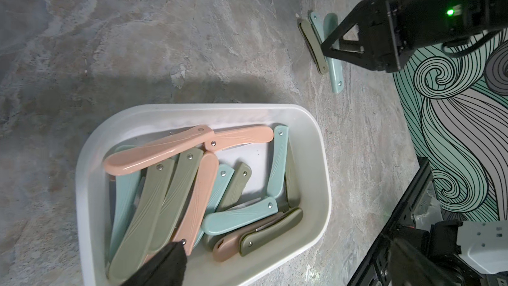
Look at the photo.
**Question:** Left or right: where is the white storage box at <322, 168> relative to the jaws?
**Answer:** right

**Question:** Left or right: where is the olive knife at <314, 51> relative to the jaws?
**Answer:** right

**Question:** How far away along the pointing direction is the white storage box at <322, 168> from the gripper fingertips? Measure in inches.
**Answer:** 6.7

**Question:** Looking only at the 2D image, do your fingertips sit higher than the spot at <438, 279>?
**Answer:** yes

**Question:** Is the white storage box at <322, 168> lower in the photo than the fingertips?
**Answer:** no

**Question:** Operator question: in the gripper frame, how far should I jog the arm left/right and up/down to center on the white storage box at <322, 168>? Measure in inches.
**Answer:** right 2.0; down 3.2

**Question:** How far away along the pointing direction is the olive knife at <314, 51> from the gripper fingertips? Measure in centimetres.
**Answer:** 35.5

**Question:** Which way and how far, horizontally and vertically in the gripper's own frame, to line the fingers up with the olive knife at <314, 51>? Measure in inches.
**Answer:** right 2.2; up 1.4

